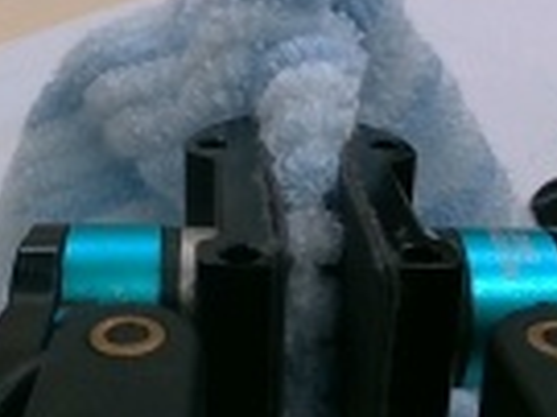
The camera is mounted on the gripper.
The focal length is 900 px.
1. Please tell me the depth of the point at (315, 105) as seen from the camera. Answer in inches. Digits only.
4.6
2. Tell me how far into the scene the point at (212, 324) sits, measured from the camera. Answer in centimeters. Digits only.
8.2
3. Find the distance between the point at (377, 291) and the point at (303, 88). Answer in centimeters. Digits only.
4.2
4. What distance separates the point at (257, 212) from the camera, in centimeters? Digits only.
9.0
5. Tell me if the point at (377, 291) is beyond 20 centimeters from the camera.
No
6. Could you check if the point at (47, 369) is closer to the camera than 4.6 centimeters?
No
